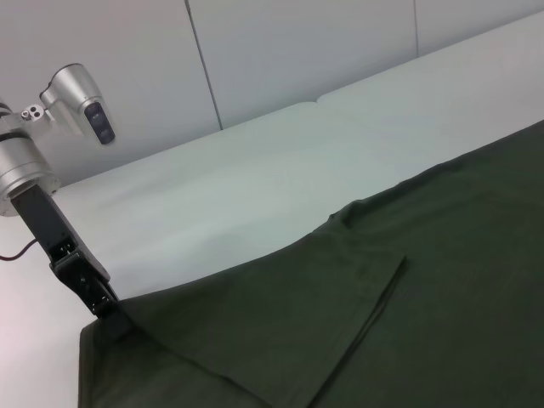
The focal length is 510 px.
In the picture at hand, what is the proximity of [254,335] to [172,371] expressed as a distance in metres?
0.067

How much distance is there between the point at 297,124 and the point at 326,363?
1.546ft

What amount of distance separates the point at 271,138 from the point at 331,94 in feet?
0.551

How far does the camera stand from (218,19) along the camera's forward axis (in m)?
0.762

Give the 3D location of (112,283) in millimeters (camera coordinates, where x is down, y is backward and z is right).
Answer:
(79, -520, -165)

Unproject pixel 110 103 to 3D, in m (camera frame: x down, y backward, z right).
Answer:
(-0.150, -0.760, -0.244)

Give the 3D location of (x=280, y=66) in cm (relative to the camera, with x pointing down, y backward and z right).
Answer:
(-22.4, -83.3, 0.5)

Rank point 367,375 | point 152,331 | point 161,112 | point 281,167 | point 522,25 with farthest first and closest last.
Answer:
point 522,25 > point 161,112 > point 281,167 > point 152,331 > point 367,375

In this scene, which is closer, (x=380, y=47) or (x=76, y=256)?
(x=76, y=256)

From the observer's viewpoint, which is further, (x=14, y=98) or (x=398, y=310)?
(x=14, y=98)

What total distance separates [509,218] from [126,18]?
1.815ft

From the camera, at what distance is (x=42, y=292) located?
1.753 ft

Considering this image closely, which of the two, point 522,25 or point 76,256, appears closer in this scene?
point 76,256

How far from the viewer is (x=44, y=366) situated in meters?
0.437

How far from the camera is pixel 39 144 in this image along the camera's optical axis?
75.4 cm

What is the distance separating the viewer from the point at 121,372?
0.407 m

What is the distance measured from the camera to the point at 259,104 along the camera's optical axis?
33.50 inches

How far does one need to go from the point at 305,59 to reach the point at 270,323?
1.788 feet

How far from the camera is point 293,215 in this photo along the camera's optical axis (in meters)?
0.556

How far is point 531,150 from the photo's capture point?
22.25 inches

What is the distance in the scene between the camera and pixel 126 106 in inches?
30.35

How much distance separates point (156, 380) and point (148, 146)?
49.1cm

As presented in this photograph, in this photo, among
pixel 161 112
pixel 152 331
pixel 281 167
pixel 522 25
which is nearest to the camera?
pixel 152 331
